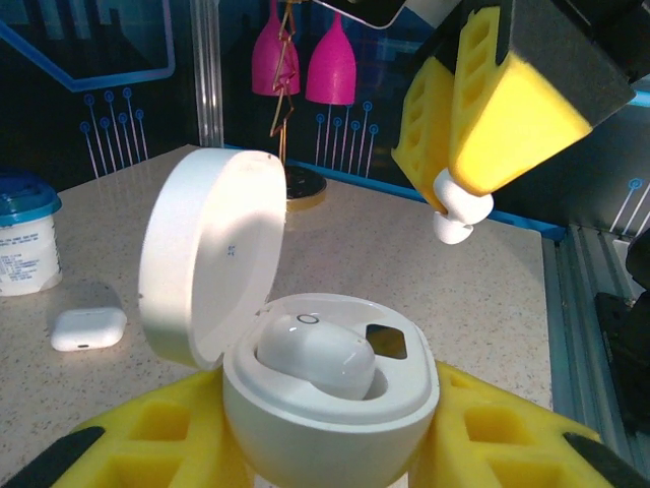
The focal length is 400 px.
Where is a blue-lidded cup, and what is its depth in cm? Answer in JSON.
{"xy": [30, 266], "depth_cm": 39.3}
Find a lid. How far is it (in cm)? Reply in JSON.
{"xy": [27, 198], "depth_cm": 37.5}
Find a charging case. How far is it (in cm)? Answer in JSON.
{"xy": [213, 239], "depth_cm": 8.0}
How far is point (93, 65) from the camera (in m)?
0.610
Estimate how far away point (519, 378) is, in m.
0.365
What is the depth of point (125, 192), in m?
0.626
